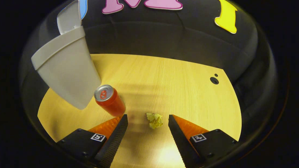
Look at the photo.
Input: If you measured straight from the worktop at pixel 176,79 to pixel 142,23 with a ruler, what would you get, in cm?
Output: 32.7 cm
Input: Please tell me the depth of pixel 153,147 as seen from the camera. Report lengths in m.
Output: 0.185 m
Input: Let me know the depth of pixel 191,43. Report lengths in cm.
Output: 34.4 cm
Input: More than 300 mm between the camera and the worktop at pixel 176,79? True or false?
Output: True
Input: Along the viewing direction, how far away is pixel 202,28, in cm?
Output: 24.8 cm
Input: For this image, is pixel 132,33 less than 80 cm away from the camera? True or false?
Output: True
